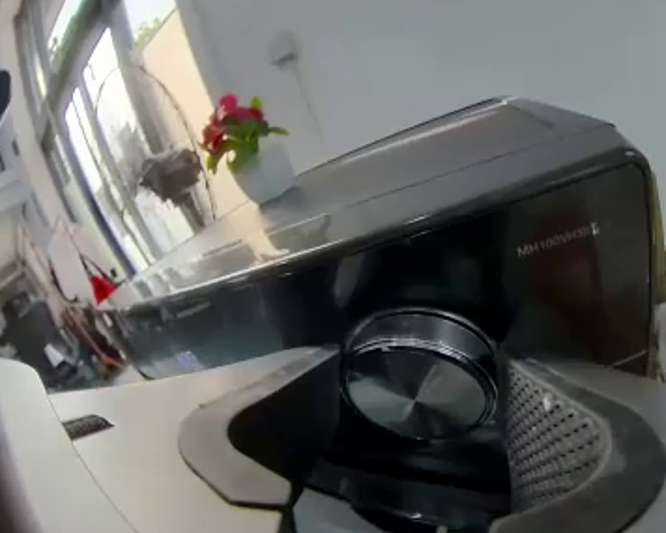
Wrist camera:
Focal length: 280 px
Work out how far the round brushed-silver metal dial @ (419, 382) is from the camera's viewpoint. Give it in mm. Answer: 96 mm
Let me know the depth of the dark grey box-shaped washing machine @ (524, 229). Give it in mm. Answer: 75 mm
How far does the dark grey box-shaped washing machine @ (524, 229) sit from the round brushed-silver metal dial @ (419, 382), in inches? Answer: 2.5 in
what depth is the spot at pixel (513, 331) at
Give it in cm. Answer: 10.2 cm
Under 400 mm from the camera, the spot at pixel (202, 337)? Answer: yes
